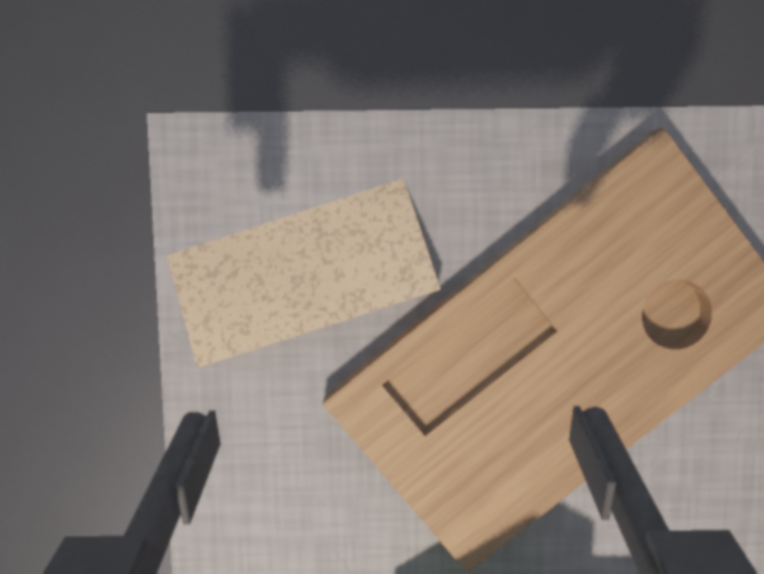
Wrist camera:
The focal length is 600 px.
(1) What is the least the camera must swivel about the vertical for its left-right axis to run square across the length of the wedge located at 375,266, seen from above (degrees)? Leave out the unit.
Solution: 75
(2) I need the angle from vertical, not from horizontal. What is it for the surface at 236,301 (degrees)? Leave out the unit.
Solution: 76
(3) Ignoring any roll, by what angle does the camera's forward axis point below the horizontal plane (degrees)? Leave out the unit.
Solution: 84
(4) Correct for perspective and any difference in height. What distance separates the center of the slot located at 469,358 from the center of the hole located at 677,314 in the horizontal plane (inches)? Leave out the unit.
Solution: 4
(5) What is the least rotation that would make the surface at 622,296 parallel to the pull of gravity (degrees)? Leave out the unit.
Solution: 90
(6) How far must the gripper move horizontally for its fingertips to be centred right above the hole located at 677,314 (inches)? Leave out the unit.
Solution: 5
